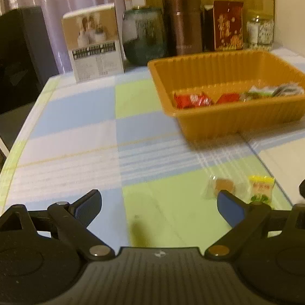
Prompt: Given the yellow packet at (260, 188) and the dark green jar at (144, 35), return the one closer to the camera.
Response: the yellow packet

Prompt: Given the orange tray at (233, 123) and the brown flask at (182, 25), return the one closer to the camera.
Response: the orange tray

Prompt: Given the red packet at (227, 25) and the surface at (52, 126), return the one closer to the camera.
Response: the surface at (52, 126)

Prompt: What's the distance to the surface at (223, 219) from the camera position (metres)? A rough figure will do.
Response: I'd say 0.19 metres.

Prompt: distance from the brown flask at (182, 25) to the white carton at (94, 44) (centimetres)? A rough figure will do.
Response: That's roughly 24 centimetres.

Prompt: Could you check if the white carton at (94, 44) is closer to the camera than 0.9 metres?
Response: Yes.

